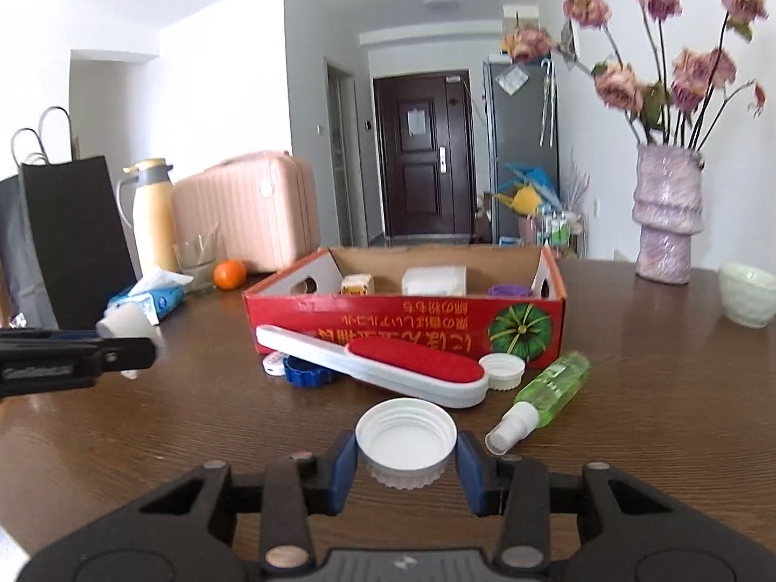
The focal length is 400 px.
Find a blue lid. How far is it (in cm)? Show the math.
Position in the image: (302, 373)
Edges: (284, 367), (328, 383)
Span in the image = √((328 − 284)² + (383 − 367)²) = 47 px
Real span ≈ 4.3 cm
Depth = focal length × real span ÷ span in the image = 400 × 4.3 ÷ 47 = 36.6 cm
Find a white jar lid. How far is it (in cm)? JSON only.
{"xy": [505, 370], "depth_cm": 33.5}
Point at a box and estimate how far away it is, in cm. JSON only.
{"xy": [302, 297], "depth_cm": 38.8}
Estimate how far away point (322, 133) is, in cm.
312.5
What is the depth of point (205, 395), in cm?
35.6
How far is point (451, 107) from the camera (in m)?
4.14
